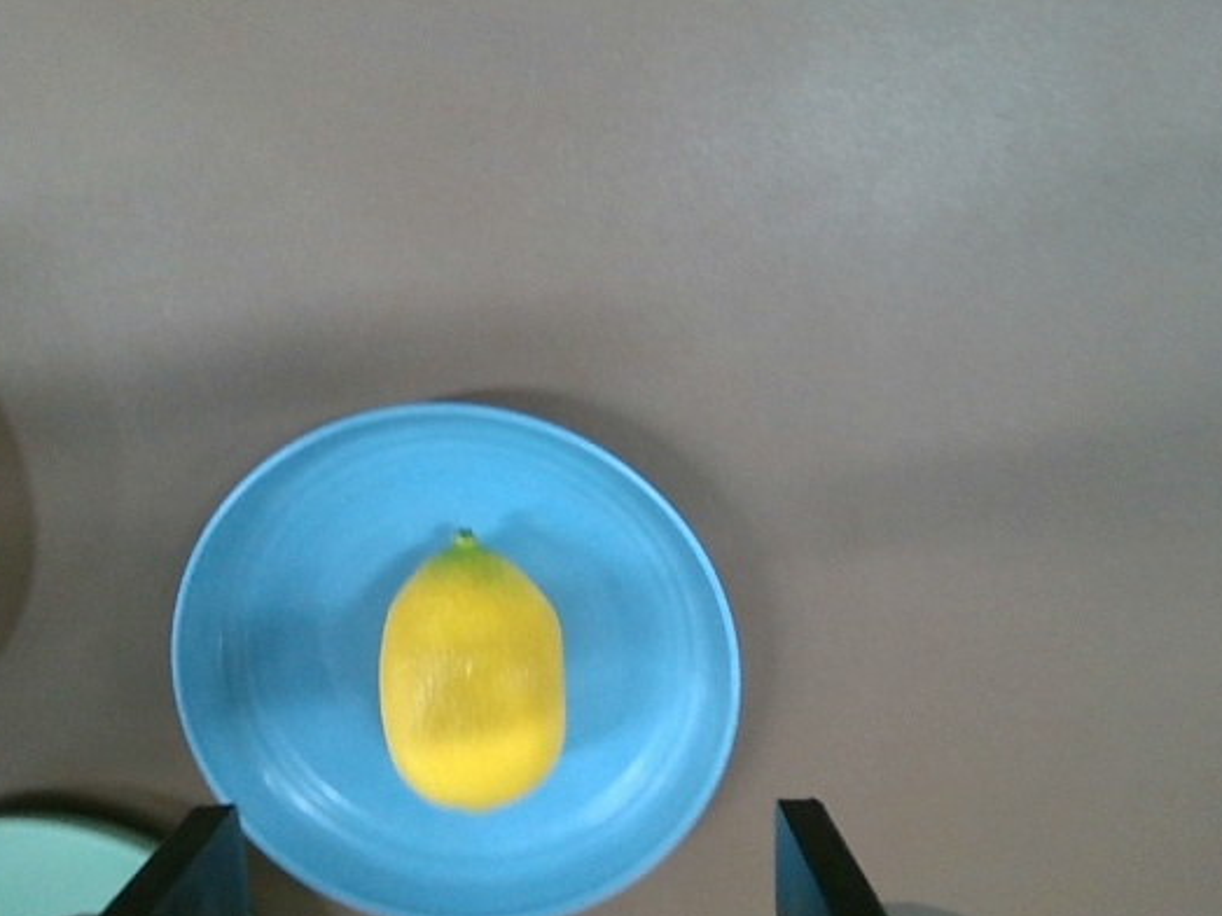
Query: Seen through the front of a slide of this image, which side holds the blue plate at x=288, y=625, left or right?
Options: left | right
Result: left
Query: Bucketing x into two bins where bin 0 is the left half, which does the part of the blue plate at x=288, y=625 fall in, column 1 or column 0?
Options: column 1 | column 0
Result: column 0
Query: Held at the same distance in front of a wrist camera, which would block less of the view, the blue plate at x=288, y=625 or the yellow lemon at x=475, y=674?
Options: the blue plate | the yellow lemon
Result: the yellow lemon
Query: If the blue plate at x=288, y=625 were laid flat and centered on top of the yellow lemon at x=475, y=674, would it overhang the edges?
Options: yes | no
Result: yes
